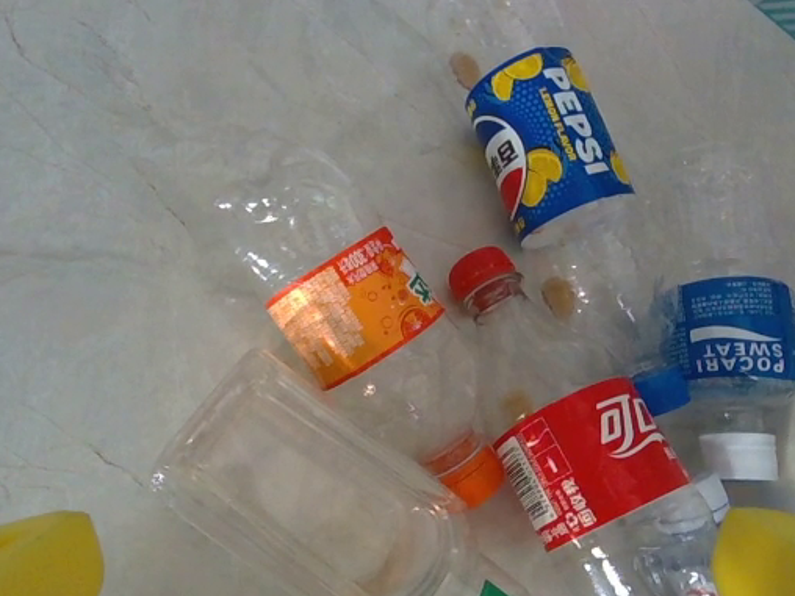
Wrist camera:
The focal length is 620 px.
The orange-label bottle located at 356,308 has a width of 5.4 cm.
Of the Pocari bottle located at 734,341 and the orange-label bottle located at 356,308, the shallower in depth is the orange-label bottle.
